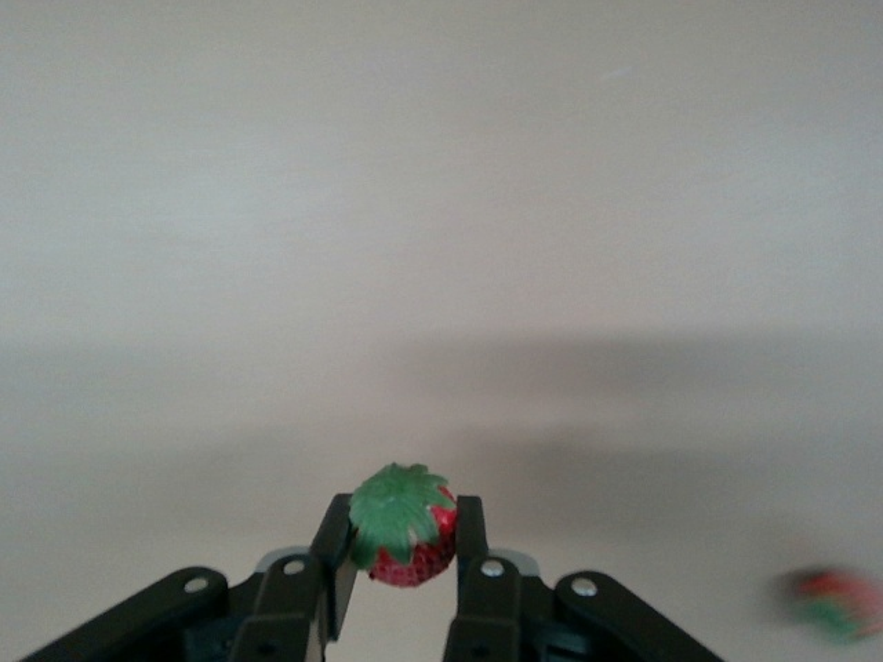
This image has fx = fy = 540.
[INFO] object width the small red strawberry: 2.7 cm
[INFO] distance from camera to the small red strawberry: 13.4 cm
